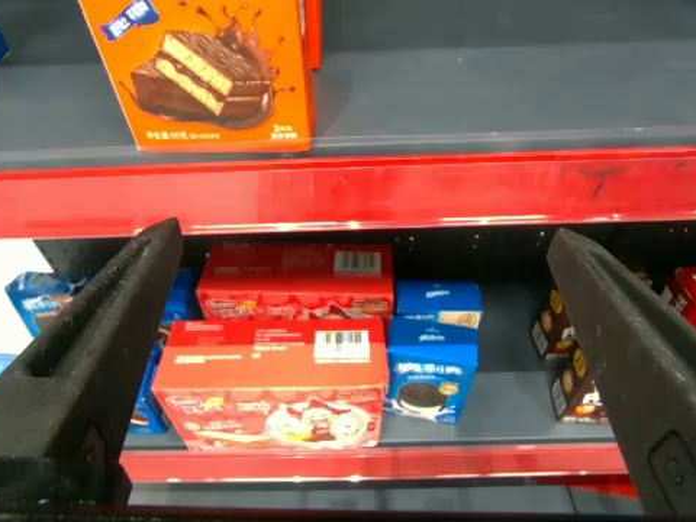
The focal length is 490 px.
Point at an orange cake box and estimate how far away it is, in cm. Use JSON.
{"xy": [271, 383], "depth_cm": 46.8}
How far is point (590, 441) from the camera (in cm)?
57.5
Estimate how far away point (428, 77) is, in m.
0.32
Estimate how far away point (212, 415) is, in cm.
50.1
